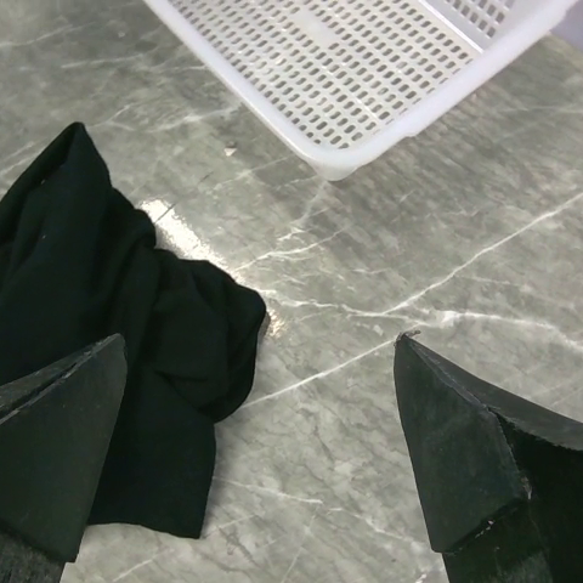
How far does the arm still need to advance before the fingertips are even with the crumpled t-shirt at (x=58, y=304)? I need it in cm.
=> 9.0 cm
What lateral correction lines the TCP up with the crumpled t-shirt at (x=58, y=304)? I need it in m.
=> left: 0.122 m
